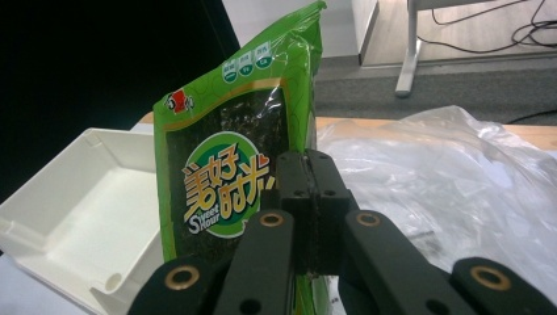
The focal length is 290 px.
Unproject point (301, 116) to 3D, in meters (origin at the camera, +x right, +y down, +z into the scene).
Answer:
(0.010, -0.018, 0.120)

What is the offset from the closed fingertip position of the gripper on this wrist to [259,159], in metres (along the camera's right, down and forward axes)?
(-0.017, -0.008, 0.021)

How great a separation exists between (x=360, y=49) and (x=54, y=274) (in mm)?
1750

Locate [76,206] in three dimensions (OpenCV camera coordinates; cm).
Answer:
(-32.7, 8.0, 46.1)

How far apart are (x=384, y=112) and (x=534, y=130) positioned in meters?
1.07

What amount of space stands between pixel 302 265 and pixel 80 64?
53.54 inches

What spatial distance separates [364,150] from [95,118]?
1253 mm

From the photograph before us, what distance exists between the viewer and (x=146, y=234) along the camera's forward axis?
38.2cm

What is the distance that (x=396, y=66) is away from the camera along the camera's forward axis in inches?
63.59

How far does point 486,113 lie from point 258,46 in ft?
4.62

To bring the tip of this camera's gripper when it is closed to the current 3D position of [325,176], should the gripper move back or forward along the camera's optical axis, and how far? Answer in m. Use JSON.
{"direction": "back", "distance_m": 0.021}

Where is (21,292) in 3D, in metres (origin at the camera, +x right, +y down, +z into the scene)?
(-0.339, 0.178, 0.376)

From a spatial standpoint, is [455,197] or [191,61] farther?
[191,61]

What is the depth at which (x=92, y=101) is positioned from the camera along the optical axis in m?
1.18

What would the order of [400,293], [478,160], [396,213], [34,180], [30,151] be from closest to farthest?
1. [400,293]
2. [478,160]
3. [396,213]
4. [34,180]
5. [30,151]

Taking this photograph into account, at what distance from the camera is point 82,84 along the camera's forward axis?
1135mm

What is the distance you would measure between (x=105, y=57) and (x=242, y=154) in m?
1.33

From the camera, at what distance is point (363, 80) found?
160.5 centimetres

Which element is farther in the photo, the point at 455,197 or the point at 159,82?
the point at 159,82

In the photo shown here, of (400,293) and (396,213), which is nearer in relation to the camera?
(400,293)

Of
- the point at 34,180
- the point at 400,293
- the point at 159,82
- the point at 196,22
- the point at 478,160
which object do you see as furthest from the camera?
the point at 159,82

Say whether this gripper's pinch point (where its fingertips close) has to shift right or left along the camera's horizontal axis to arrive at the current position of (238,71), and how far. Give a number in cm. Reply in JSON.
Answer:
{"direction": "left", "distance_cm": 2.8}

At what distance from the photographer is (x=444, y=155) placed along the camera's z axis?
0.27 metres

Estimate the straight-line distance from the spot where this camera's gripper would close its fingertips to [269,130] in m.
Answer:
0.03

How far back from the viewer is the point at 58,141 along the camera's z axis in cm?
108.6

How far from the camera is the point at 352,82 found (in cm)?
161.8

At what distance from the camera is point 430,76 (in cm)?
146.9
